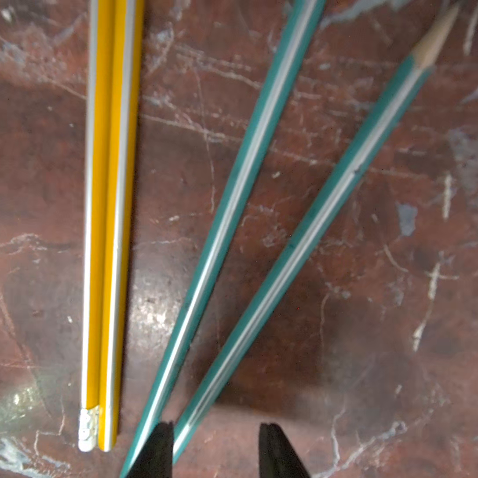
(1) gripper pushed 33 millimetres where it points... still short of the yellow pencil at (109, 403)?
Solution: No
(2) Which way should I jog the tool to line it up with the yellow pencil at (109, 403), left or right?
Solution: Confirmed: left.
